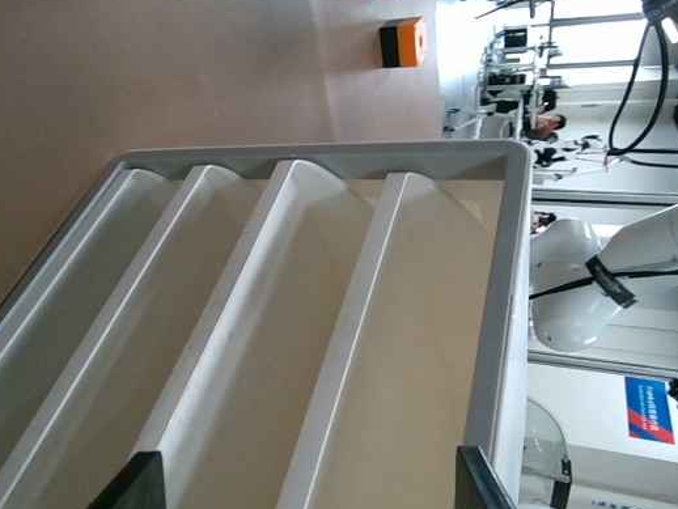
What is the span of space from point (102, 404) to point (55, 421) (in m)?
0.025

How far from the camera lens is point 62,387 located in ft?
0.813

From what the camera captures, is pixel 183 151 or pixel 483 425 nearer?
pixel 483 425

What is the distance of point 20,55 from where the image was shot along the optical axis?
304 mm

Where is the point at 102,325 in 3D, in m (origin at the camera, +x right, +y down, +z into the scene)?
(-0.125, 0.038, 0.268)

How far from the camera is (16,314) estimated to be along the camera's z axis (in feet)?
0.975

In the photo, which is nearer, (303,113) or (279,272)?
(279,272)

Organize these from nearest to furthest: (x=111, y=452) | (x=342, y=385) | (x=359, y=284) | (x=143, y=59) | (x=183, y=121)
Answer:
(x=342, y=385) → (x=359, y=284) → (x=111, y=452) → (x=143, y=59) → (x=183, y=121)

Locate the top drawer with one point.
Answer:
(432, 342)

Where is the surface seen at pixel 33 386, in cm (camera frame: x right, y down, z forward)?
(-17.6, 7.6, 29.0)

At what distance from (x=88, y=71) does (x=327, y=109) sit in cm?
41.6

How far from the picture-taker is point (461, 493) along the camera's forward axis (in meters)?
0.137

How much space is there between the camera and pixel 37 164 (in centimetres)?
31.8

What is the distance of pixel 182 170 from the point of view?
1.139 feet

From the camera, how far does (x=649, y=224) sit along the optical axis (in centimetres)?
67.1

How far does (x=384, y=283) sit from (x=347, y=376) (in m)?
0.056

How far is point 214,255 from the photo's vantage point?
0.334 metres

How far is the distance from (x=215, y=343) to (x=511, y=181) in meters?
0.165
